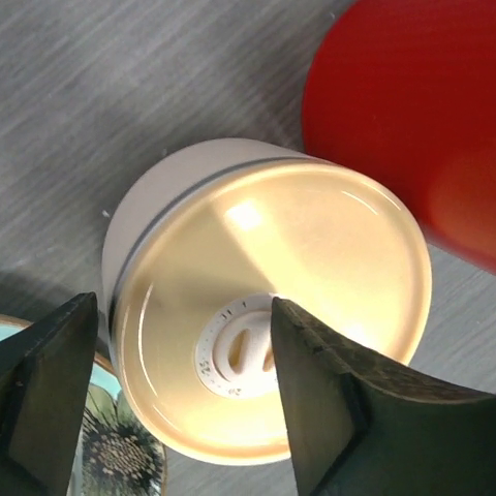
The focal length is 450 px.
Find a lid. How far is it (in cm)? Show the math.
Pixel: (291, 229)
Opposite edges: (133, 409), (396, 199)
Size in the image = √((396 − 133)² + (409 − 199)²) = 337 px
Physical size ≈ 11.0 cm
Distance from the camera = focal length × physical size ÷ size in the image = 450 × 11.0 ÷ 337 = 14.7 cm
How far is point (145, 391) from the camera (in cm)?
15.0
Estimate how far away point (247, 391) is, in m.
0.16
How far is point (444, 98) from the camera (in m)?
0.12
